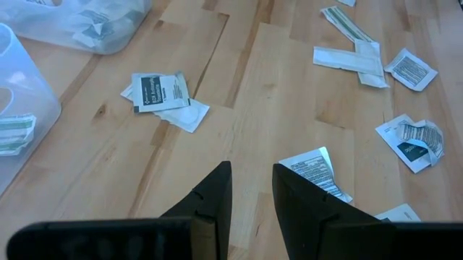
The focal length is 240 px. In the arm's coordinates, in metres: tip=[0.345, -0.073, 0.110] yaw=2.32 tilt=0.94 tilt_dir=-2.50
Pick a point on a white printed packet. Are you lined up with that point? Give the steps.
White printed packet: at (409, 69)
Spot straight below the gripper: (228, 221)
Offset right in the image ≈ 0.230 m
Offset up in the image ≈ 0.190 m
Image right, in the arm's axes = (cos(yaw), sin(yaw)) = (cos(2.32), sin(2.32)) = (-0.681, 0.732)
Image up, in the arm's axes = (-sin(yaw), cos(yaw)) = (-0.732, -0.681)
Move = offset right × image right + offset up × image up = 0.230 × (-0.681, 0.732) + 0.190 × (-0.732, -0.681) = (-0.296, 0.039) m
Target = tip + move = (0.345, -0.073) + (-0.296, 0.039) = (0.049, -0.034) m
Distance to move = √((-0.296)² + 0.039²) = 0.299 m
Lined up (within 0.02 m)? 0.299 ≥ 0.02, so no
